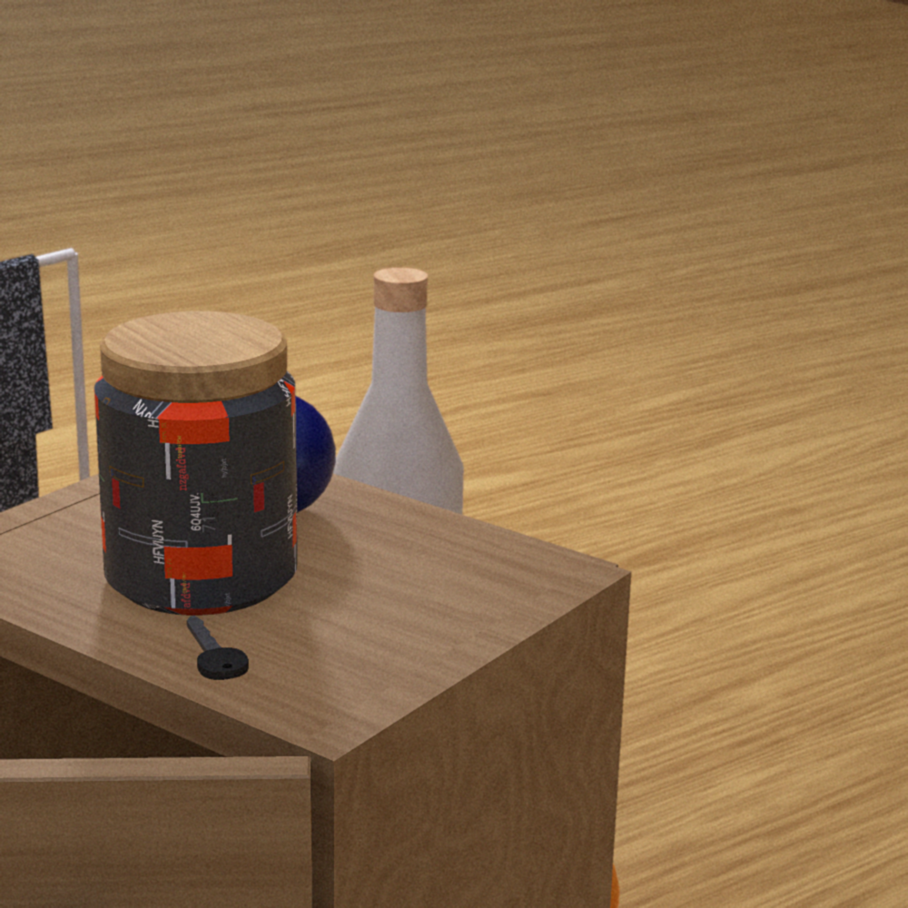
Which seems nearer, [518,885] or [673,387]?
[518,885]

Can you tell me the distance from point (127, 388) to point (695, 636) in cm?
66.3

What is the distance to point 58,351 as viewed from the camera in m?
1.825

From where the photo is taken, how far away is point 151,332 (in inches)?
29.35

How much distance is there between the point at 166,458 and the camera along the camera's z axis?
0.718 meters

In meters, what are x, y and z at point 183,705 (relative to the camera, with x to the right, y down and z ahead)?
(-0.100, 0.093, 0.689)

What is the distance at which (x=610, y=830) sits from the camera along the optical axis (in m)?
0.840

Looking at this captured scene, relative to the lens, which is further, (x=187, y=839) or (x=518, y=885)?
(x=518, y=885)

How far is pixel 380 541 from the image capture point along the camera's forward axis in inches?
32.26

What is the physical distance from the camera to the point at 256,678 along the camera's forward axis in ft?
2.303

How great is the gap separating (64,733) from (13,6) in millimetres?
3236

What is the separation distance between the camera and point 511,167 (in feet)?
8.534

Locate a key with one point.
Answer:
(216, 656)

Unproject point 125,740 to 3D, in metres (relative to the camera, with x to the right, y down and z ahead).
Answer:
(-0.162, 0.141, 0.918)

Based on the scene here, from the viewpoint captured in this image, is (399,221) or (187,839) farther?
(399,221)

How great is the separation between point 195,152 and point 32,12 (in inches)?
52.39

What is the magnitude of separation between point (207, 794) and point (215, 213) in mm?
1755

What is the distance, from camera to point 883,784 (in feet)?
3.670
